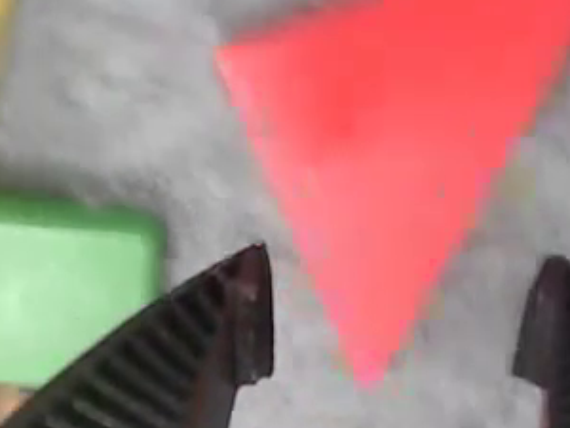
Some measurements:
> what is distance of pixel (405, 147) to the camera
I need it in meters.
0.146 m
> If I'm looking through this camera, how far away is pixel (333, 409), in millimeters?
178 mm
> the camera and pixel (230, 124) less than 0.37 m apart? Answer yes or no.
yes
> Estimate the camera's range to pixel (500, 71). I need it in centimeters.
13.8 cm
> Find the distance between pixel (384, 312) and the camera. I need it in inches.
6.3 in
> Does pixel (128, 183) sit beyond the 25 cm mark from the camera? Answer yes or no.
no
